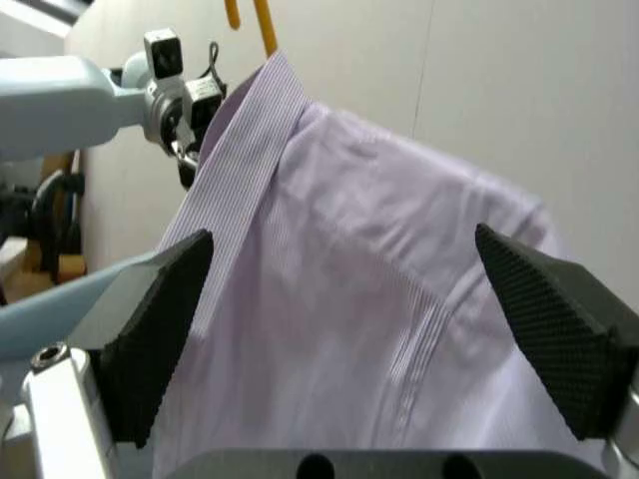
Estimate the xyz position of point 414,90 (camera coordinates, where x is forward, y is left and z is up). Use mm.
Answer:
(667, -203, 235)

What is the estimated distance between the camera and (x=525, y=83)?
0.54 metres

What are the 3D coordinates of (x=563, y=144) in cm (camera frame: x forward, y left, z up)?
(50.5, -38.9, 11.5)

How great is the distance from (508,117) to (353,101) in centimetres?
33.5

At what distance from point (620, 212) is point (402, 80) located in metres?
0.41

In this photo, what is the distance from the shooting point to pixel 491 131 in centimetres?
57.6

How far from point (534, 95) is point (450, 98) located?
13.9 cm

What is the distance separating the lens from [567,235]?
500 millimetres

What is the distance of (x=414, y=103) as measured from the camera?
2.201 ft

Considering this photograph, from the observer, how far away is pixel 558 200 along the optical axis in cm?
50.8

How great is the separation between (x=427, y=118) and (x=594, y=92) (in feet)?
0.86

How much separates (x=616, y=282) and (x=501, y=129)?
24.3 cm

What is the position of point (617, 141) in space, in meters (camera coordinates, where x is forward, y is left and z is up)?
(0.462, -0.434, 0.109)

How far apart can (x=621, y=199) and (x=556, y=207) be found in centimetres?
7.5

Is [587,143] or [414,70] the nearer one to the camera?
[587,143]

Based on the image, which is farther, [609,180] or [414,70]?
[414,70]

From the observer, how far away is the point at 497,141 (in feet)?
1.87

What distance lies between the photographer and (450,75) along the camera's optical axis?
2.025 feet

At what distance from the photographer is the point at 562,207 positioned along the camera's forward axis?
505mm

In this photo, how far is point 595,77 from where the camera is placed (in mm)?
477
